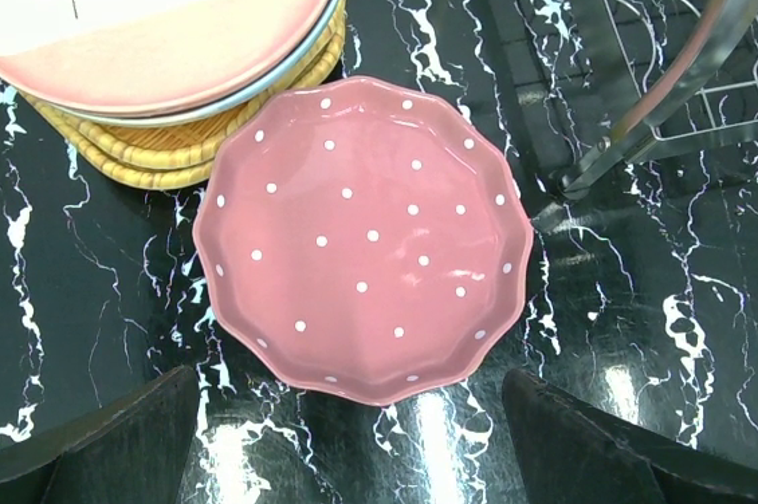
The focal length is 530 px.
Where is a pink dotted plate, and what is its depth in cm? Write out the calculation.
Position in the image: (364, 232)
Edge pixels: (241, 129), (486, 352)
Size in the image = sqrt((486 - 241)^2 + (352 - 129)^2) = 331 px
Actual size ≈ 19.1 cm
Distance from the camera = focal length * actual size / size in the image = 530 * 19.1 / 331 = 30.6 cm
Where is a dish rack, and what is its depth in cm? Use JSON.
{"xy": [718, 101], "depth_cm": 37.9}
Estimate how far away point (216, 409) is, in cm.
32.0
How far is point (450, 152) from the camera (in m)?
0.332
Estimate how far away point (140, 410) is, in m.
0.109
